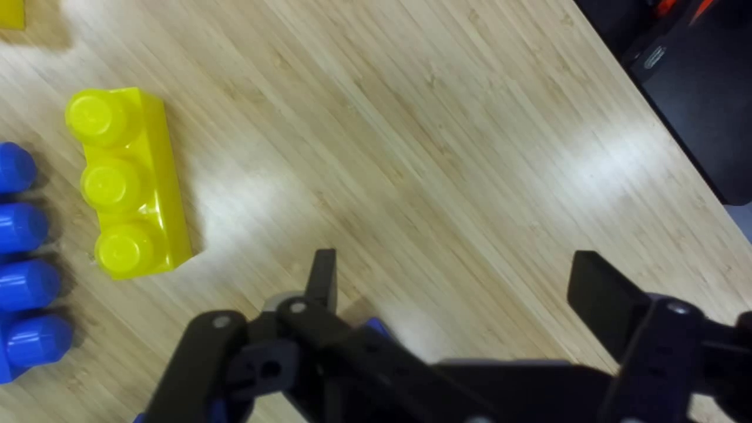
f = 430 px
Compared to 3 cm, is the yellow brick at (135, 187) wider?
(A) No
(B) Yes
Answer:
(B) Yes
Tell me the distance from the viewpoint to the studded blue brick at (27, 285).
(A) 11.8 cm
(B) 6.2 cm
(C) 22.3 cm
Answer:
(C) 22.3 cm
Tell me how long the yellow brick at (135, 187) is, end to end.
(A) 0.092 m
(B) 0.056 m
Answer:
(A) 0.092 m
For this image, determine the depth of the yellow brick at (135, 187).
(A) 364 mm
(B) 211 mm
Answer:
(B) 211 mm
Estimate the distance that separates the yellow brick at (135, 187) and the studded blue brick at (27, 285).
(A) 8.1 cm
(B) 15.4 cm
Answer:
(A) 8.1 cm
